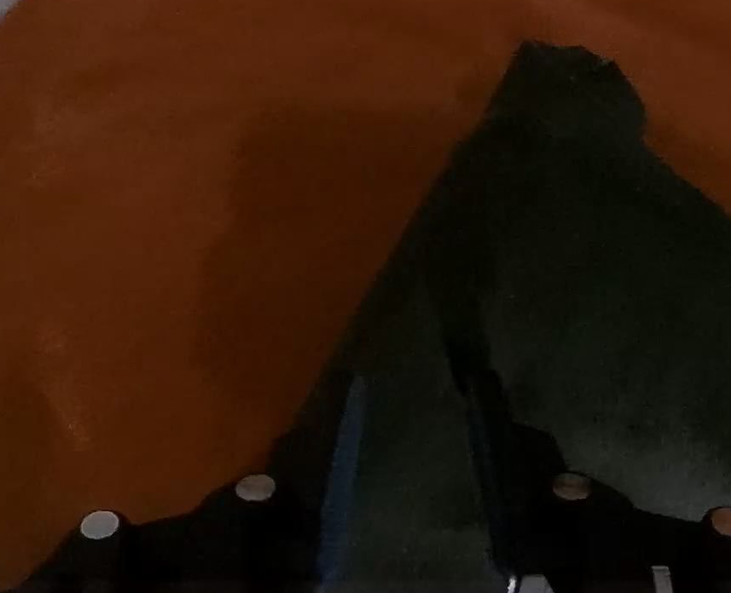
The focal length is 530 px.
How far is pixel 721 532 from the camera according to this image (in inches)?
2.43

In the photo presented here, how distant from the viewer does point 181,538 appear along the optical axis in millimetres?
73

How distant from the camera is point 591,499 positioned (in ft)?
0.244

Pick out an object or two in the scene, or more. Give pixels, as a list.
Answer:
- garment [629, 340]

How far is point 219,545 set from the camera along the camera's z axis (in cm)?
7.1

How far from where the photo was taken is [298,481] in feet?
0.278
